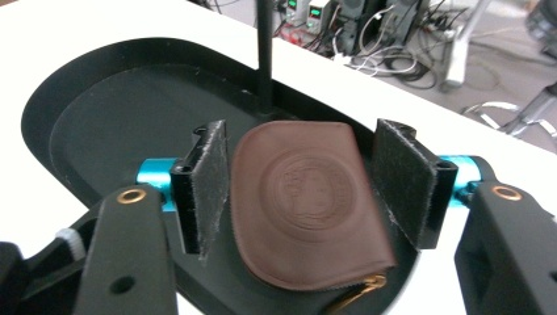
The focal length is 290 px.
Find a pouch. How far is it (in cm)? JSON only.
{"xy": [309, 202], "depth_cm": 16.2}
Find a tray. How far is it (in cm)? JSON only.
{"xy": [99, 125], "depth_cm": 23.2}
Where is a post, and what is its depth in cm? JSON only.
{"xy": [263, 54], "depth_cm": 19.8}
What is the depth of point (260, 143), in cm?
18.6
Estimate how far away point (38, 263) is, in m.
0.059
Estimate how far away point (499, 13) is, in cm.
174.4
